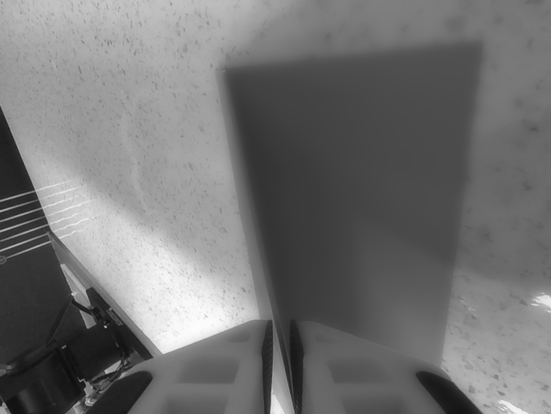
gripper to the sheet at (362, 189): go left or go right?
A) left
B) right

B

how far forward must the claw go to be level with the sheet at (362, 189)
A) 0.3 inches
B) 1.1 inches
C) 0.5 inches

B

